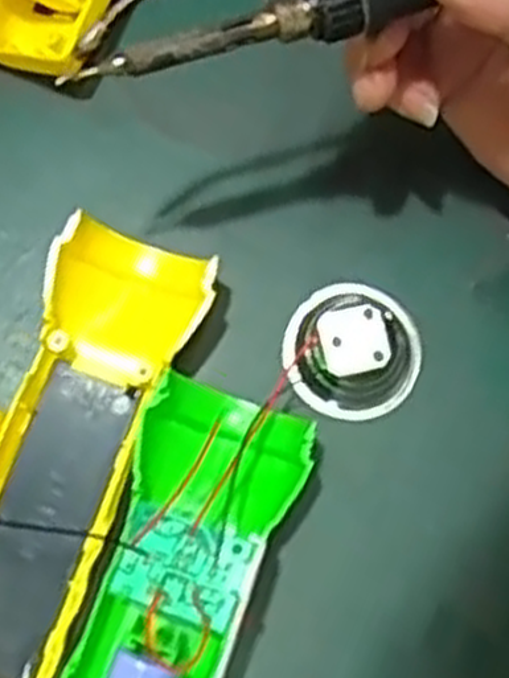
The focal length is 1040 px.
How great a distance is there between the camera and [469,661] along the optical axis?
33.4 centimetres

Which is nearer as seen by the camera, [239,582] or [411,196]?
[239,582]

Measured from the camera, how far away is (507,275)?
0.359 meters

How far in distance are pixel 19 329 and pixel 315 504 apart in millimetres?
114

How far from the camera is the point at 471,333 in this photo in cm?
35.4

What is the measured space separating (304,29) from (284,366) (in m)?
0.123

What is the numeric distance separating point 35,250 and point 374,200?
0.394 ft

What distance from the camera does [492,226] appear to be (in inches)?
14.28

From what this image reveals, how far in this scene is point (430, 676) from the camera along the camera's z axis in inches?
13.13

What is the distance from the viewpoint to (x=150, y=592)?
0.314 metres

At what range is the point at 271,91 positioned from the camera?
36.1 centimetres

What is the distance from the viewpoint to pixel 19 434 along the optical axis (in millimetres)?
334

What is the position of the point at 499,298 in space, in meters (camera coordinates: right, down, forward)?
(0.084, -0.014, 0.358)

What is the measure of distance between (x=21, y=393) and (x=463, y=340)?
14.5cm

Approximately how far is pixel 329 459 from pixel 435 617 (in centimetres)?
5.6

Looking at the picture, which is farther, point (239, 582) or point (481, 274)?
point (481, 274)

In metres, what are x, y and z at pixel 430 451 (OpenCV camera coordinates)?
(0.057, 0.035, 0.345)

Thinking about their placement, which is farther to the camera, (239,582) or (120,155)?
(120,155)

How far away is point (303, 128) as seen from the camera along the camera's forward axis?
1.189 ft

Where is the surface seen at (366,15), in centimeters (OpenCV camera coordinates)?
(3.0, -8.7, 26.9)

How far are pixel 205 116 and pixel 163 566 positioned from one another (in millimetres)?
152
